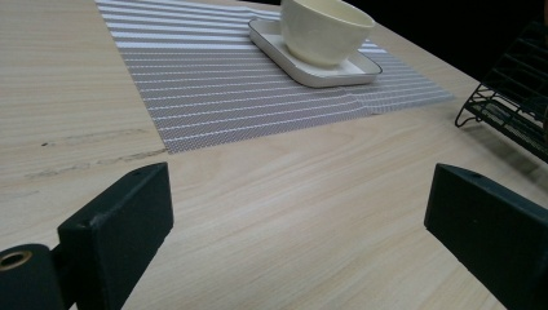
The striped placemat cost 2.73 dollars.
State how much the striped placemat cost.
The striped placemat cost 2.73 dollars.
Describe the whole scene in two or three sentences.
A pale wooden tabletop holds a striped placemat with a cream bowl on a small white tray. A wire rack stands at the right, and two dark gripper fingers reach in from the lower corners. The area behind the table is dark.
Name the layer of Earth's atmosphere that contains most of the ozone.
Most of the ozone is in the stratosphere.
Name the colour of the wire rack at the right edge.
Black
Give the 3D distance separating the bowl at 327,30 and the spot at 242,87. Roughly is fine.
12 centimeters
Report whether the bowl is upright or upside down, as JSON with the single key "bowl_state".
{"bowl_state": "upright"}
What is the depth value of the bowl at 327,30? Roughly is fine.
31 centimeters
